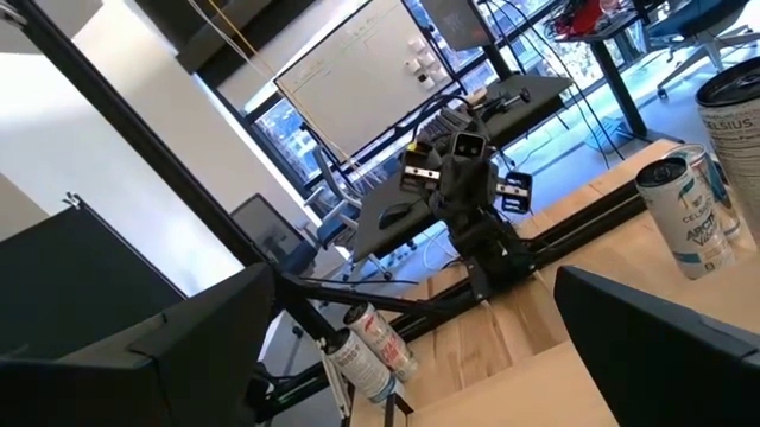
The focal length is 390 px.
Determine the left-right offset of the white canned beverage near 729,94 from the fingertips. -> 0.199 metres right
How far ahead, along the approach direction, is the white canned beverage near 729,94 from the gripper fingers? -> 0.150 metres
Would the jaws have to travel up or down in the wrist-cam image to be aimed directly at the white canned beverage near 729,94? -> up
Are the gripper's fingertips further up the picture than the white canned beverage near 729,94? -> no
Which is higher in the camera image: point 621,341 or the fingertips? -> the fingertips
